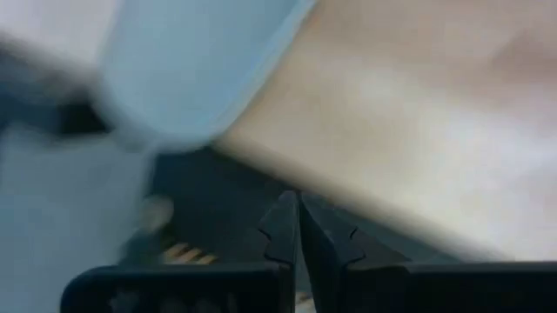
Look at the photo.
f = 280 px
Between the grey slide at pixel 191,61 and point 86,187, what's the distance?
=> ~110mm
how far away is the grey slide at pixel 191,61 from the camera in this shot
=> ~162mm
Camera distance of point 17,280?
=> ~207mm
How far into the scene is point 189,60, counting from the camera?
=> ~162mm
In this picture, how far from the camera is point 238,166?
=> ~168mm
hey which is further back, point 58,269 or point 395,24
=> Point 58,269
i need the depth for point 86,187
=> ~184mm
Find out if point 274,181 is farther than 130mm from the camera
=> Yes
